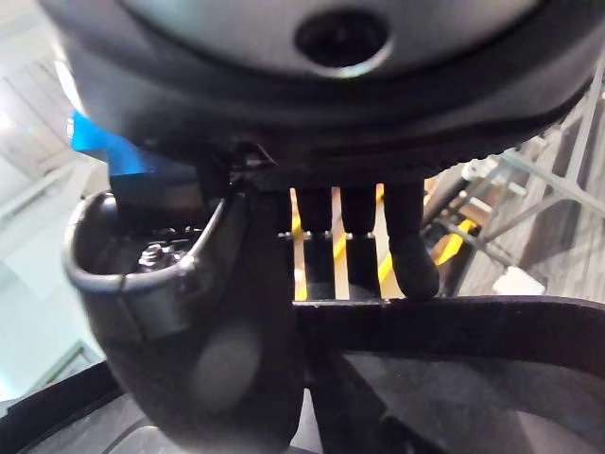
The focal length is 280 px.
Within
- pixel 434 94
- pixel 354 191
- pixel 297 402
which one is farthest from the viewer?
pixel 354 191

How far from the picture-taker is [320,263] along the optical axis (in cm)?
13.7

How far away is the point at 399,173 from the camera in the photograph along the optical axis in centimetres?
8.9

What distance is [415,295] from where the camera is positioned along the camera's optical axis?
10.9 cm

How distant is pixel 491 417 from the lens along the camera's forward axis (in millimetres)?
94

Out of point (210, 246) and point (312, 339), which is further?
point (312, 339)

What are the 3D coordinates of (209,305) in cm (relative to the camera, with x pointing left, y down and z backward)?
(1.9, 1.4, -5.5)

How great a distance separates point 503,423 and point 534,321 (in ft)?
0.116

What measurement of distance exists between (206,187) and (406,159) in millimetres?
48

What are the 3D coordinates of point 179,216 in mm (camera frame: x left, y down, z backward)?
(28, -3, -62)

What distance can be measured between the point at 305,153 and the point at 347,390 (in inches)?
3.30

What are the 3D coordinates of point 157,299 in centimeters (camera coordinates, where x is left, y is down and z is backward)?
(2.6, 1.2, -5.0)

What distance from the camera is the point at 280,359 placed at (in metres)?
0.075

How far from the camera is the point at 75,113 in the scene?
64 mm

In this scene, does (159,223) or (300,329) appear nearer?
(159,223)

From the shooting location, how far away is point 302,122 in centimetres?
5.3

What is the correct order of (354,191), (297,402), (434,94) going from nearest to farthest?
1. (434,94)
2. (297,402)
3. (354,191)

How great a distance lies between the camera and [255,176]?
3.04 inches

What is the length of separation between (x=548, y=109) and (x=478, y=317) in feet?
0.240

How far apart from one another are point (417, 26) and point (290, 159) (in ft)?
0.110

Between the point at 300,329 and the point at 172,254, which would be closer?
the point at 172,254

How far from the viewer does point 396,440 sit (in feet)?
0.302

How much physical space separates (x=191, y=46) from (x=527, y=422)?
0.137 meters
